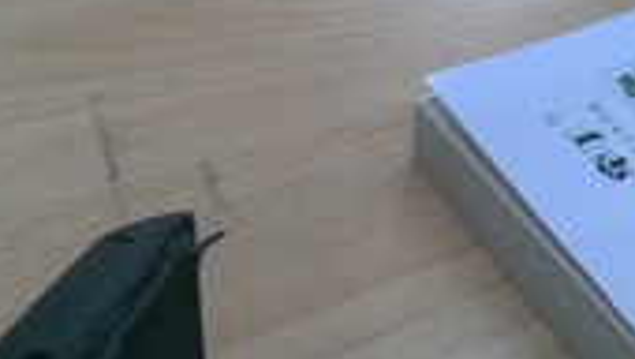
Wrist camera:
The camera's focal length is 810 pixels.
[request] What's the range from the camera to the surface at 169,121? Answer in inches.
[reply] 8.1
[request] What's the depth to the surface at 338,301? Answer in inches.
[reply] 6.7
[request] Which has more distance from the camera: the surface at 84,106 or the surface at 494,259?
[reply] surface at 84,106
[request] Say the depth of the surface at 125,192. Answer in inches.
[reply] 7.5
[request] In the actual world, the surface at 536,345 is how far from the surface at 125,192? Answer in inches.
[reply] 3.9
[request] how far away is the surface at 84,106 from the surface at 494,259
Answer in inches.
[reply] 4.3
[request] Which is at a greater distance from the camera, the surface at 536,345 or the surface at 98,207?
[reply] surface at 98,207
